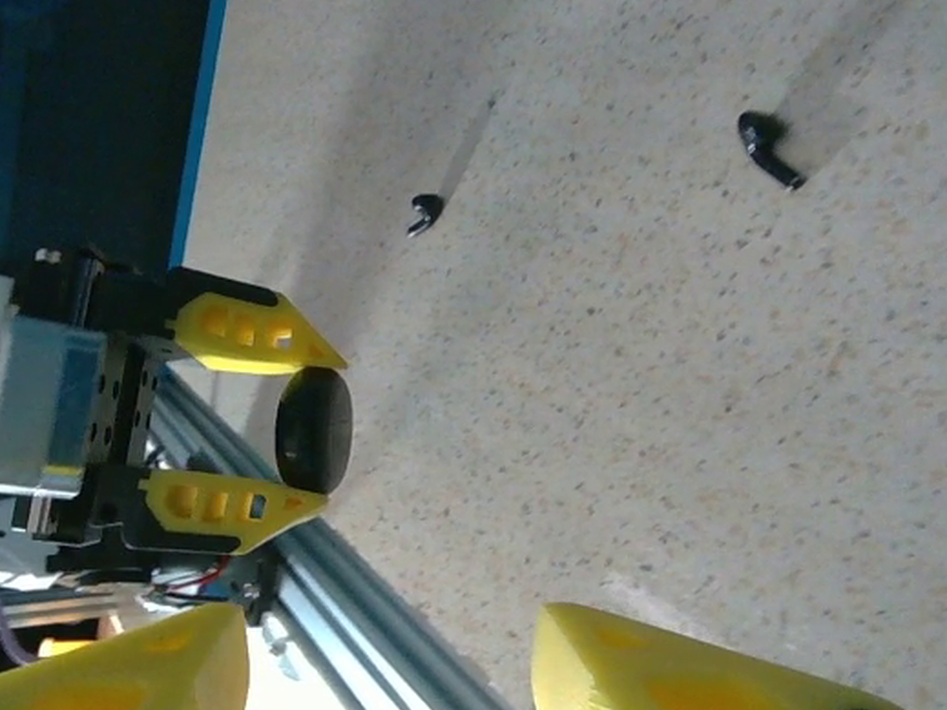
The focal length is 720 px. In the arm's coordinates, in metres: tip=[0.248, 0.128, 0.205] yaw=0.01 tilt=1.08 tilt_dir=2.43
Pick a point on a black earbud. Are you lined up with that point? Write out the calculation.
Black earbud: pixel (759, 128)
Spot straight below the gripper: (944, 548)
Gap right in the picture ≈ -0.033 m
Gap up in the picture ≈ 0.141 m
Picture right, in the arm's axes = (cos(yaw), sin(yaw)) = (cos(0.01), sin(0.01)) = (1.000, 0.010)
Picture up, in the arm's axes = (-sin(yaw), cos(yaw)) = (-0.010, 1.000)
Move = gap right × picture right + gap up × picture up = -0.033 × (1.000, 0.010) + 0.141 × (-0.010, 1.000) = (-0.034, 0.141) m
Target = tip + move = (0.248, 0.128) + (-0.034, 0.141) = (0.214, 0.269) m
Distance to move = √((-0.034)² + 0.141²) = 0.145 m
Lined up (within 0.02 m)? 0.145 ≥ 0.02, so no
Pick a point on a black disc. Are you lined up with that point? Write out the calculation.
Black disc: pixel (312, 424)
Spot straight below the gripper: (944, 548)
Gap right in the picture ≈ -0.139 m
Gap up in the picture ≈ 0.041 m
Picture right, in the arm's axes = (cos(yaw), sin(yaw)) = (cos(0.01), sin(0.01)) = (1.000, 0.010)
Picture up, in the arm's axes = (-sin(yaw), cos(yaw)) = (-0.010, 1.000)
Move = gap right × picture right + gap up × picture up = -0.139 × (1.000, 0.010) + 0.041 × (-0.010, 1.000) = (-0.139, 0.040) m
Target = tip + move = (0.248, 0.128) + (-0.139, 0.040) = (0.109, 0.168) m
Distance to move = √((-0.139)² + 0.040²) = 0.145 m
Lined up (within 0.02 m)? 0.145 ≥ 0.02, so no
